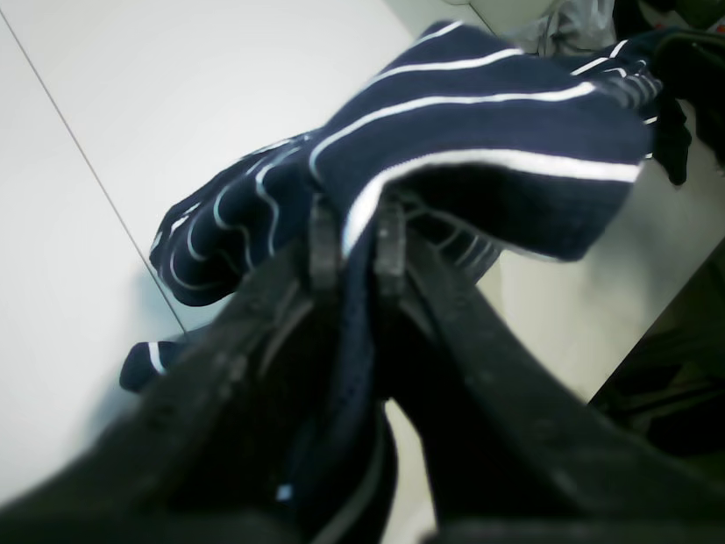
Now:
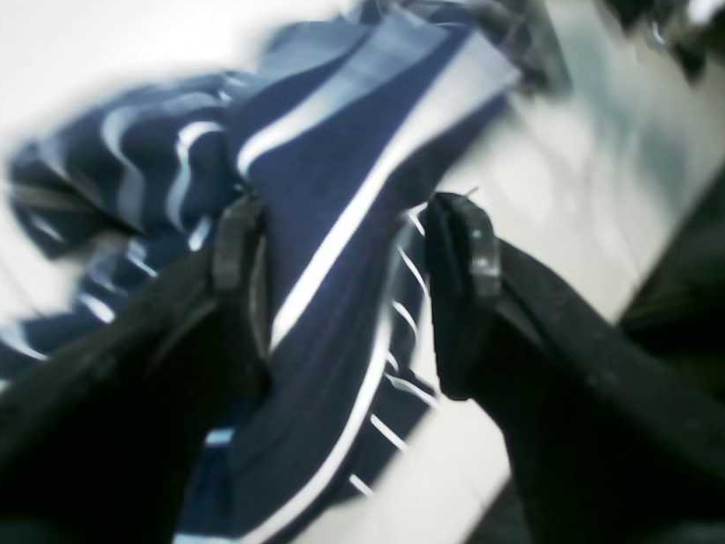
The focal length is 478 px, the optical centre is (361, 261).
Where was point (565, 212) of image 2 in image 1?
[557, 281]
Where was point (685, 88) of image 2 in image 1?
[668, 184]
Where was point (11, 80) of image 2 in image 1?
[165, 172]
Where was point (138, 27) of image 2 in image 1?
[243, 138]
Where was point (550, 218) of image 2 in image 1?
[543, 284]
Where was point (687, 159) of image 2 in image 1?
[670, 243]
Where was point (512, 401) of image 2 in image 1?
on the gripper
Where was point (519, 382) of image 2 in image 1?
on the gripper
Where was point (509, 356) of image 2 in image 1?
on the gripper
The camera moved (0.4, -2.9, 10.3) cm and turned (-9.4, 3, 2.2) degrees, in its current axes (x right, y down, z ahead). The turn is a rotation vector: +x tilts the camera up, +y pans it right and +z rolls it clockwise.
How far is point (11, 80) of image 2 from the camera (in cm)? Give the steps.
Same point in image 1: (165, 172)
Lens distortion: small
With the camera's turn undone = (165, 172) rotated by (9.4, -3, -2.2) degrees = (120, 93)
Shift in x = 120 - 11 = 109 px
Pixels from centre = 120 - 361 = -241 px
Depth = (focal length * move right - pixels from centre * move ahead) / shift = (478 * 0.4 - (-241) * 10.3) / 109 = (191.2 - (-2482.3)) / 109 = 2673.5 / 109 = 24.5 cm
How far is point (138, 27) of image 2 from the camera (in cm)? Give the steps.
Same point in image 1: (243, 138)
Lens distortion: small
With the camera's turn undone = (243, 138) rotated by (9.4, -3, -2.2) degrees = (202, 53)
Shift in x = 202 - 138 = 64 px
Pixels from centre = 202 - 361 = -159 px
Depth = (focal length * move right - pixels from centre * move ahead) / shift = (478 * 0.4 - (-159) * 10.3) / 64 = (191.2 - (-1637.7)) / 64 = 1828.9 / 64 = 28.6 cm
